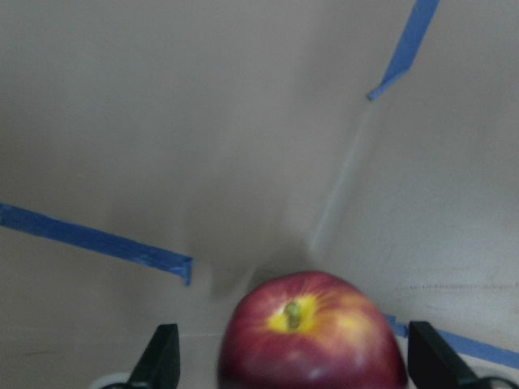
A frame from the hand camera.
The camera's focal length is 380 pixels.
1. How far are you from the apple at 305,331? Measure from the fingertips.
0.030 metres
